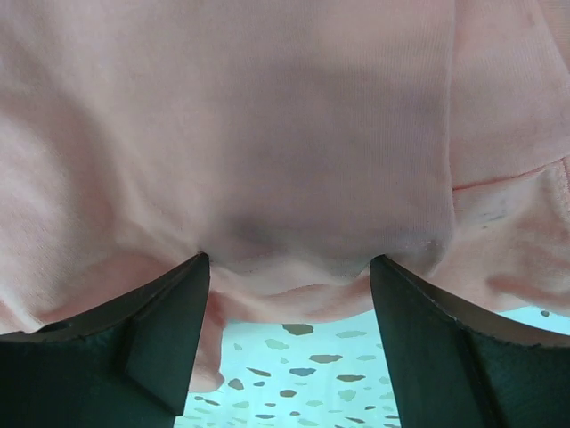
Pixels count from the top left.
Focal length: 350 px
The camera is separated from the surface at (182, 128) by 114 millimetres.
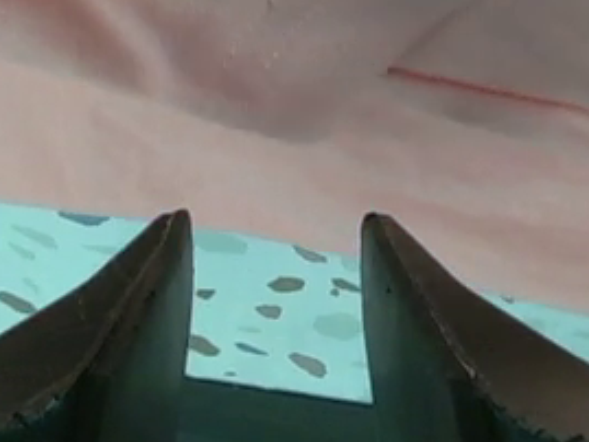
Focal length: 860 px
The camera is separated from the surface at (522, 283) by 215 millimetres.
